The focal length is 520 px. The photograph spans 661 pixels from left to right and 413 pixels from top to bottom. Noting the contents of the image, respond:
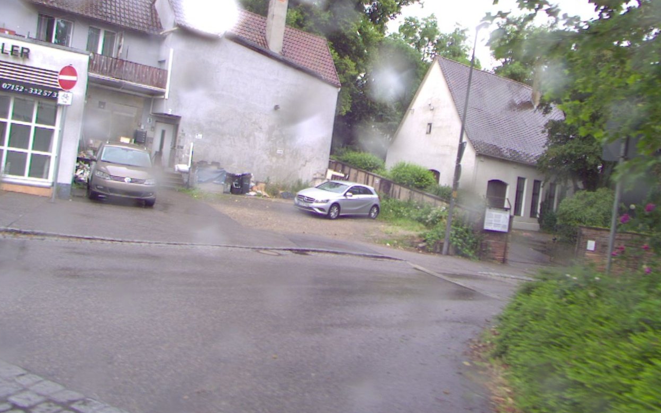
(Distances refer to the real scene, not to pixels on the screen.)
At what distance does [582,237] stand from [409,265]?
10593 mm

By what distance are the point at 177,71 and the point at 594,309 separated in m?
23.3

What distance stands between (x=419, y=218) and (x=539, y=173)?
13.7 meters

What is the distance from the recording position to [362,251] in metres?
14.8

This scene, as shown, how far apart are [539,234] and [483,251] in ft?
42.2

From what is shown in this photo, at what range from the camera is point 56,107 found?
14145 millimetres

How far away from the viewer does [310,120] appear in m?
28.2

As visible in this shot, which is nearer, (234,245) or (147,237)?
(147,237)

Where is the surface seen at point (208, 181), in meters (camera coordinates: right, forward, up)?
(-5.36, 23.12, 1.07)

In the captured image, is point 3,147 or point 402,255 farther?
point 402,255

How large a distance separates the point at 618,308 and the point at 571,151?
25.9m

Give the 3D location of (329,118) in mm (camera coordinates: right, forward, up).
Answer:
(-31, 28720, 4697)

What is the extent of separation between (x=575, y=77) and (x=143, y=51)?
22857 mm

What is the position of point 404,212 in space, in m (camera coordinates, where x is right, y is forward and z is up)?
(3.21, 22.61, -0.26)

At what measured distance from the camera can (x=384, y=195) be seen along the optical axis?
25.3 m

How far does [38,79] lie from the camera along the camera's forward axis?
1372 centimetres

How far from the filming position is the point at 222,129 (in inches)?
1022

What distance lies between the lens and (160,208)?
52.6 feet

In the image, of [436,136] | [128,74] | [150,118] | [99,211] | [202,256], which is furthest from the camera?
[436,136]

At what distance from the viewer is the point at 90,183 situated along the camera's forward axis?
56.7ft

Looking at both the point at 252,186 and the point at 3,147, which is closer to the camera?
the point at 3,147

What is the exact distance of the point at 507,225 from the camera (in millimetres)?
19648

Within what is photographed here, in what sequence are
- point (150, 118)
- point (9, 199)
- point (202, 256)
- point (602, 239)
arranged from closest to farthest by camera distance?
point (202, 256), point (9, 199), point (602, 239), point (150, 118)
